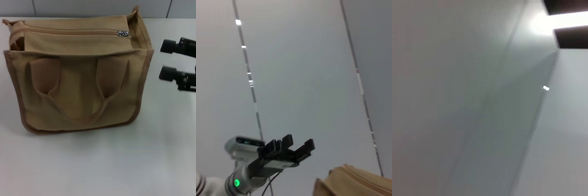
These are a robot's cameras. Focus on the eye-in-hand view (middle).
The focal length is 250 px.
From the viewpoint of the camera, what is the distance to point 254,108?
86.9cm

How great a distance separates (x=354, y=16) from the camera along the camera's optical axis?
920 millimetres

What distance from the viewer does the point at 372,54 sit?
847mm

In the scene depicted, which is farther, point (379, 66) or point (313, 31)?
point (313, 31)

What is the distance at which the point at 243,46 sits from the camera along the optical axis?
34.91 inches

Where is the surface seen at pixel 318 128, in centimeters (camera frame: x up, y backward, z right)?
(-11.3, -90.1, 8.9)

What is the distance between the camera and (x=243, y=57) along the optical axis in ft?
2.894

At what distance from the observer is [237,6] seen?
900 millimetres

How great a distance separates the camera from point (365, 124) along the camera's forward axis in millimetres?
933

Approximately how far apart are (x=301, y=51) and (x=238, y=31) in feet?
0.779

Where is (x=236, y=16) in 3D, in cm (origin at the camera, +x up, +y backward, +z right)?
(29.3, -89.4, -20.8)

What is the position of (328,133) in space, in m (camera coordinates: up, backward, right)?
(-0.129, -0.905, 0.126)

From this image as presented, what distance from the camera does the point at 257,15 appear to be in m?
0.911

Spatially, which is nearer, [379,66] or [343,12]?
[379,66]

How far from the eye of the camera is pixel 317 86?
0.920 metres

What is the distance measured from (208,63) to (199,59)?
0.032 metres

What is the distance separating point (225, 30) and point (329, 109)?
468 mm

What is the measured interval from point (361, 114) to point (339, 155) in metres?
0.174

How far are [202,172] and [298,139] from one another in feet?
1.106

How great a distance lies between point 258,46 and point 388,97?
0.480 m
